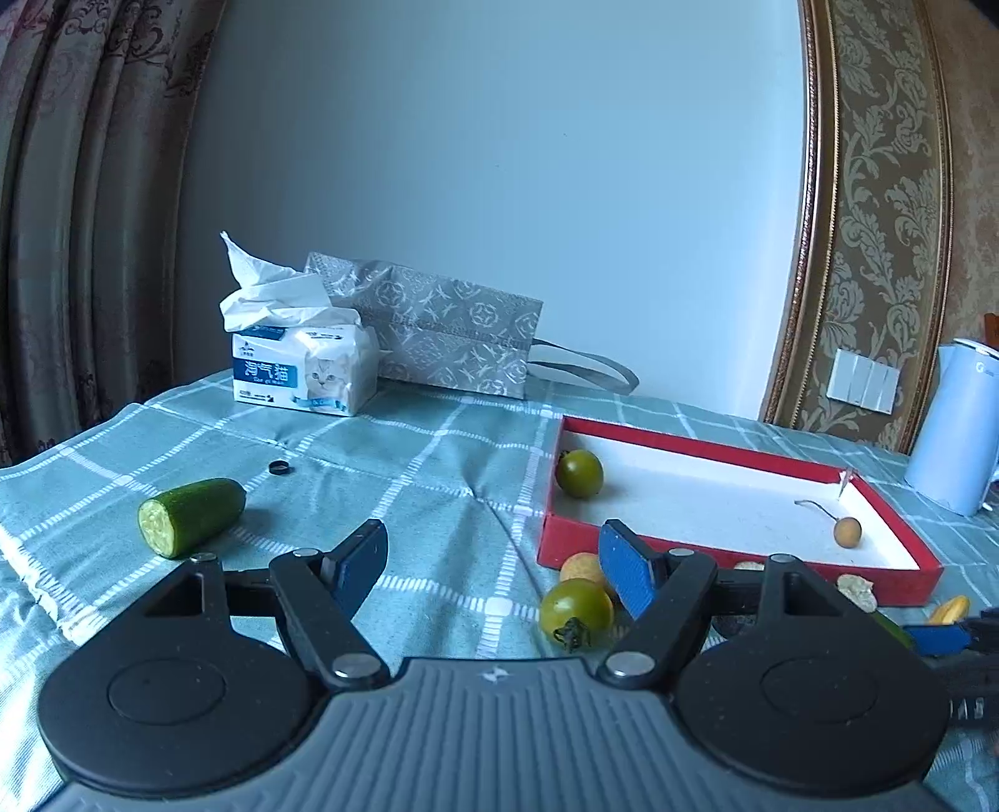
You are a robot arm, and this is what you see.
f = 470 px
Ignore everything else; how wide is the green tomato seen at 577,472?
3.5 centimetres.
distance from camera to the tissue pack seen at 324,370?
40.0 centimetres.
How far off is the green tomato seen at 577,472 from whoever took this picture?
32.9 centimetres.
